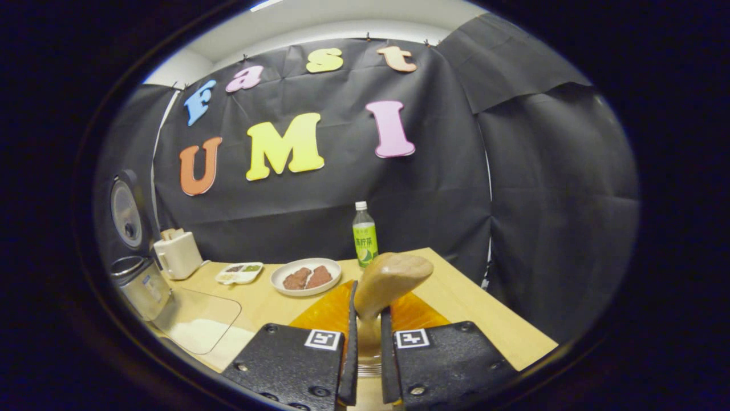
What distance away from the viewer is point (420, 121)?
741mm

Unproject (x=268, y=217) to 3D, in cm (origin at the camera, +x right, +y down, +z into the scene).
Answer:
(-40.2, 4.1, 69.2)

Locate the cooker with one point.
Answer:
(140, 285)

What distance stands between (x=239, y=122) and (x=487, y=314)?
3.815ft

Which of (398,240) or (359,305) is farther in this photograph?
(398,240)

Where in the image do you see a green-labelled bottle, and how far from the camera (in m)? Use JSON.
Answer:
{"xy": [365, 235], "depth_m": 0.496}

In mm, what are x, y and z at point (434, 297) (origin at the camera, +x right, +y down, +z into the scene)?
(145, 212, 328)

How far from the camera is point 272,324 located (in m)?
0.061

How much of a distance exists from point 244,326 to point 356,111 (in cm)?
92.6

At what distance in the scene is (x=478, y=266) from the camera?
2.615 feet

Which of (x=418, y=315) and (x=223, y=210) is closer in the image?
(x=418, y=315)

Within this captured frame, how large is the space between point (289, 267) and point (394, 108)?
2.775 ft

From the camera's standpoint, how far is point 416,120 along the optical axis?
731mm

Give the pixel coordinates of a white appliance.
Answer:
[176, 253]

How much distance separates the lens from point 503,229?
0.667 meters

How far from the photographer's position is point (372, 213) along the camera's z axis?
0.755 meters

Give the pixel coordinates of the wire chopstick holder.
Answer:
(369, 369)

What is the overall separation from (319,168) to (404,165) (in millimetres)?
357

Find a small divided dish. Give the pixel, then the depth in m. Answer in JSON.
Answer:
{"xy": [239, 273], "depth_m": 0.468}

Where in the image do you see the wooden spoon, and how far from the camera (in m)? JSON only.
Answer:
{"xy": [390, 277], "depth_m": 0.075}

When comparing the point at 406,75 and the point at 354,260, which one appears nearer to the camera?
the point at 354,260

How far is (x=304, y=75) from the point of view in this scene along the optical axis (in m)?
0.662

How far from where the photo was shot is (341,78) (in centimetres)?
69.5
